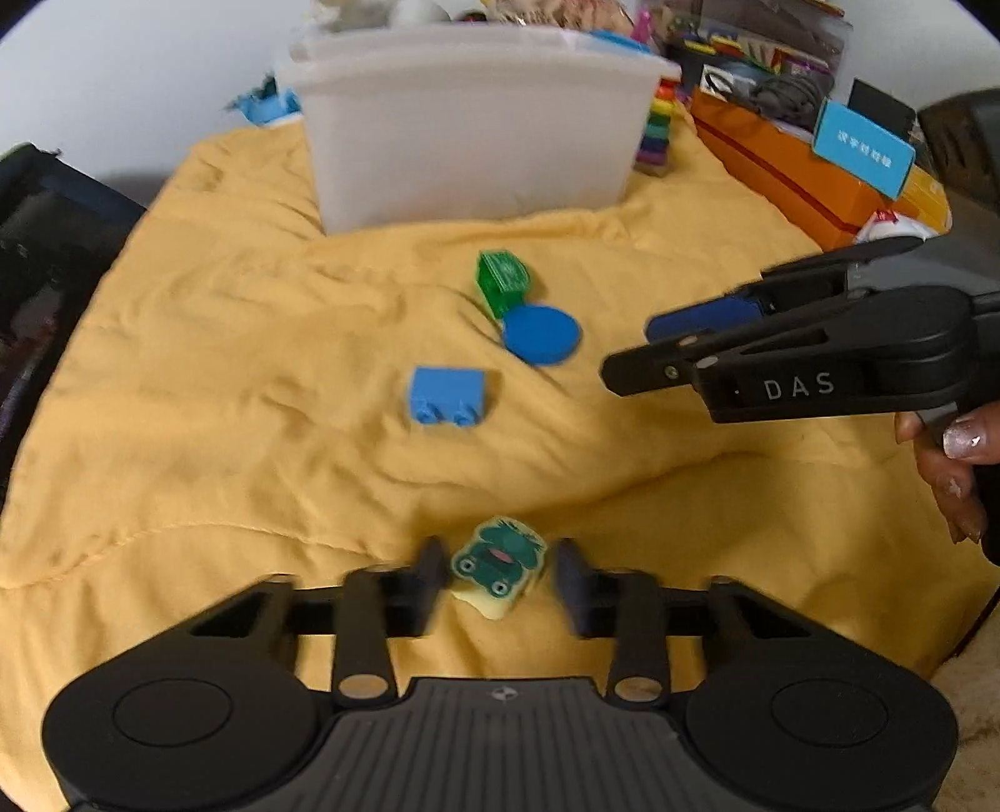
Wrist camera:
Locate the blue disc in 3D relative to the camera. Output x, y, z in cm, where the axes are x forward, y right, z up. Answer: 22.1, 1.9, 5.3
